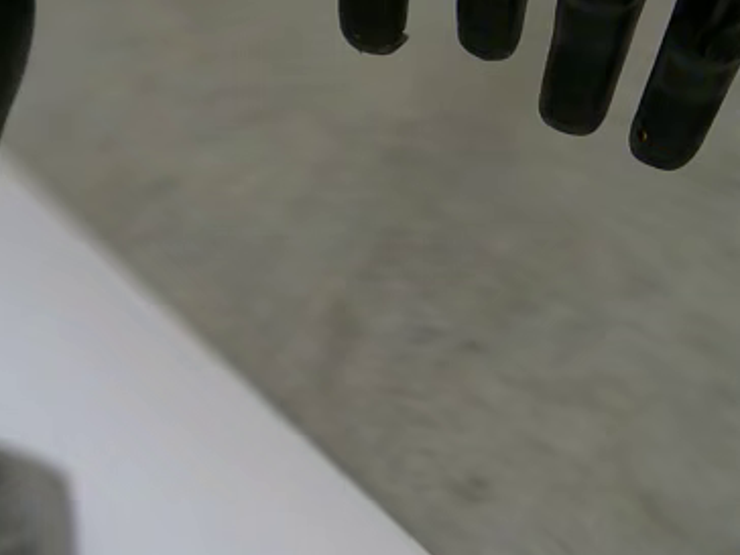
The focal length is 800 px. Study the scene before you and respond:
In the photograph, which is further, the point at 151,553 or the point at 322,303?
the point at 322,303

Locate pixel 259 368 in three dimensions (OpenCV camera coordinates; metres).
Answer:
(-0.106, 0.088, 0.759)

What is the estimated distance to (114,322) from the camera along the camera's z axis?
0.72m

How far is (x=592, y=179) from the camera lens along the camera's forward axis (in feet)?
2.14

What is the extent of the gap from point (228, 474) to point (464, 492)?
0.20m

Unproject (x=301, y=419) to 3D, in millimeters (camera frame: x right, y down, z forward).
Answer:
(-64, 133, 740)

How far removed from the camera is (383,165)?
0.72 meters

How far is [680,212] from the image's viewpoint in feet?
2.06

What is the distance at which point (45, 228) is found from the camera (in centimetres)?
79.3

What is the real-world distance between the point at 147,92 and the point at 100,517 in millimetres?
465

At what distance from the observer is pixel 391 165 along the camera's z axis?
0.72m

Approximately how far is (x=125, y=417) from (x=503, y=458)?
12.22 inches

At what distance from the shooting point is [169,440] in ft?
2.00

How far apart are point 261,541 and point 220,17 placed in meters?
0.50

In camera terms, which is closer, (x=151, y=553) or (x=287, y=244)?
(x=151, y=553)

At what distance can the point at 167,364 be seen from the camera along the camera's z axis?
2.318 ft

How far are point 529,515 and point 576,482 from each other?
0.158ft

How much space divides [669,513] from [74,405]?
46.2 centimetres

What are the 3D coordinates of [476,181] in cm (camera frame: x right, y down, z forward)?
(8.9, -8.0, 68.8)

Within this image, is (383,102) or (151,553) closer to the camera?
(151,553)

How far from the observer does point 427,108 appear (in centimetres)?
70.6
